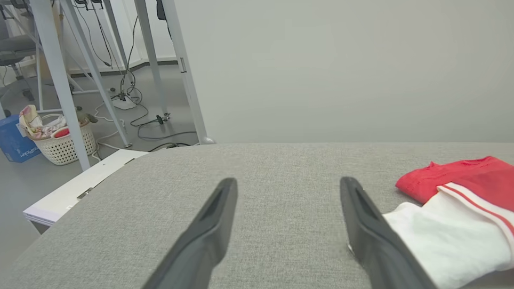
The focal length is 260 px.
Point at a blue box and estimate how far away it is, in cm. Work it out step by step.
Pixel: (11, 139)
Edges: (2, 119), (26, 160)
Size in the image = √((26 - 2)² + (160 - 119)²) = 48 px
True size ≈ 21.0 cm
Depth = focal length · true size / size in the image = 260 · 21.0 / 48 = 113.8 cm
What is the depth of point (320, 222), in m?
0.25
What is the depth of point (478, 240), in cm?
17.9
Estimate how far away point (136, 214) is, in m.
0.30
